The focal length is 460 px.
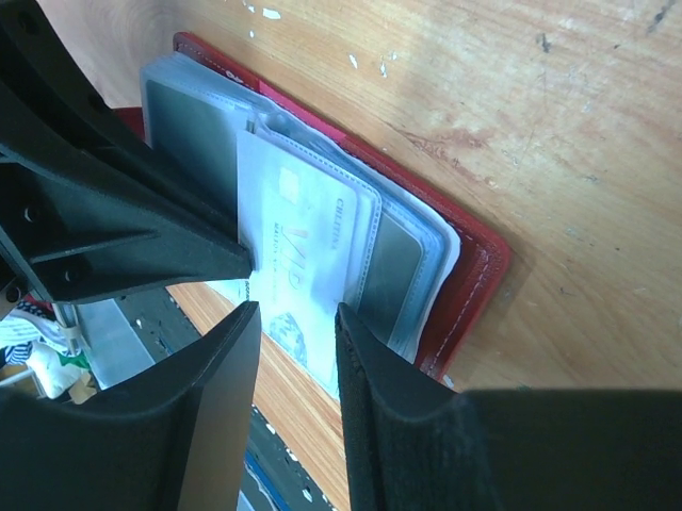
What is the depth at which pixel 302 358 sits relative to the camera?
0.180 meters

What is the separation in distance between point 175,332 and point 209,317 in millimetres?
78

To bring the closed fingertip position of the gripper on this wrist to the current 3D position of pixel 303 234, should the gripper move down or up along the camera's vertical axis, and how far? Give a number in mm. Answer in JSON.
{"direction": "up", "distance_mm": 26}

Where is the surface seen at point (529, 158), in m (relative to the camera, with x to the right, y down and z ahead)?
(0.040, -0.021, 0.099)

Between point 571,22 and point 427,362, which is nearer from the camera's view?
point 571,22

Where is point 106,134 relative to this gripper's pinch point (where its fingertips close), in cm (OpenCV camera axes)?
(-7.0, -6.2, 1.1)

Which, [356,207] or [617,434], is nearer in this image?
[617,434]

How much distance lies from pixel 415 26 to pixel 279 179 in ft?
0.206

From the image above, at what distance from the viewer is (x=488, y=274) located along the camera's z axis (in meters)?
0.115

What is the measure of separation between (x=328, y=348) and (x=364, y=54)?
98 millimetres

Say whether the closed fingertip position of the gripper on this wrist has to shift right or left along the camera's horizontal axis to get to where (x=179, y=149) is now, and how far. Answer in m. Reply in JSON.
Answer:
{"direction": "left", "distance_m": 0.051}

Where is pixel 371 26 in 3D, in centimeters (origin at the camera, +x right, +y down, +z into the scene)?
(0.8, -5.8, 11.6)

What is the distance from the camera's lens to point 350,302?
0.483 feet

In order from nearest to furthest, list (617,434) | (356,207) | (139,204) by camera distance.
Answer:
(617,434) < (356,207) < (139,204)

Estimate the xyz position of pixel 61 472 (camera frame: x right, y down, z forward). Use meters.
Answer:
(-0.025, 0.019, 0.039)

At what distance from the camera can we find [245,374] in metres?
0.116

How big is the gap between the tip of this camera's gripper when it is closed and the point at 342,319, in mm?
28

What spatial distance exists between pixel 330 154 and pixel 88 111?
93mm

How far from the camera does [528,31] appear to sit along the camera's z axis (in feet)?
0.296

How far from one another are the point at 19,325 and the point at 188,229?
821 millimetres

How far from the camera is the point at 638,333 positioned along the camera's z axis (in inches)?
3.76

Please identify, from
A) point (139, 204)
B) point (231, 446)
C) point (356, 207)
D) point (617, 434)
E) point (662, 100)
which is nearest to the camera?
point (617, 434)

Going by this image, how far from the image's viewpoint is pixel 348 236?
0.137m

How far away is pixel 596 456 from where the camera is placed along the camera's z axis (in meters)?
0.031

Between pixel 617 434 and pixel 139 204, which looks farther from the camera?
pixel 139 204

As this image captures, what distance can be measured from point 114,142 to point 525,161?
0.449ft

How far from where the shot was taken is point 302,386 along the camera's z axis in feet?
0.709
